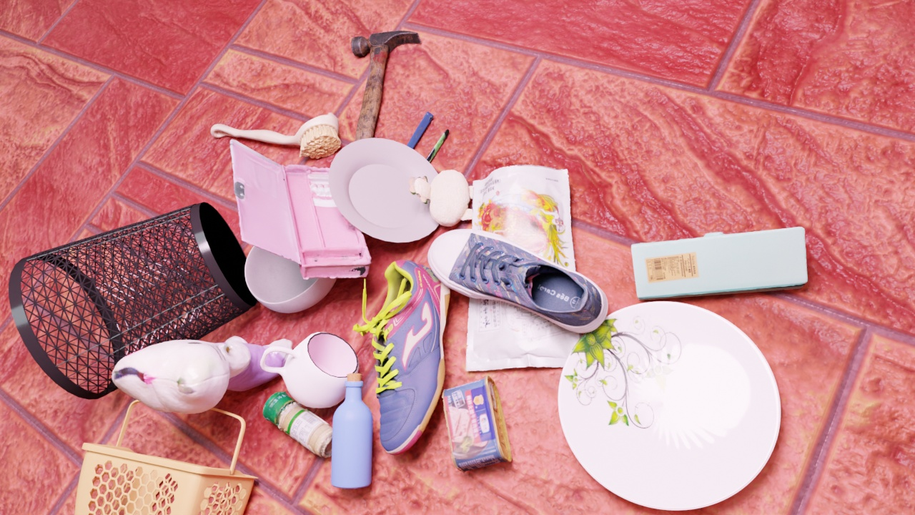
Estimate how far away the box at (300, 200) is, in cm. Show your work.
Edge pixels: (230, 140), (365, 276)
Actual span: about 25.9 cm
Apparent span = sqrt((365 - 230)^2 + (276 - 140)^2) = 192 px
Focal length: about 660 px
Distance from the camera = focal length * actual span / apparent span = 660 * 25.9 / 192 = 89.0 cm
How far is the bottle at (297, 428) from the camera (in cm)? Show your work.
Edge pixels: (266, 401), (330, 447)
Actual span: about 10.2 cm
Apparent span = sqrt((330 - 266)^2 + (447 - 401)^2) = 79 px
Distance from the camera = focal length * actual span / apparent span = 660 * 10.2 / 79 = 85.2 cm
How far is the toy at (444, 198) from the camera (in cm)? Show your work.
Edge pixels: (409, 189), (472, 189)
Actual span: about 8.8 cm
Apparent span = 472 - 409 = 63 px
Distance from the camera = focal length * actual span / apparent span = 660 * 8.8 / 63 = 92.2 cm
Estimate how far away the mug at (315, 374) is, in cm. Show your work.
Edge pixels: (260, 365), (358, 365)
Actual span: about 12.4 cm
Apparent span = 358 - 260 = 98 px
Distance from the camera = focal length * actual span / apparent span = 660 * 12.4 / 98 = 83.5 cm
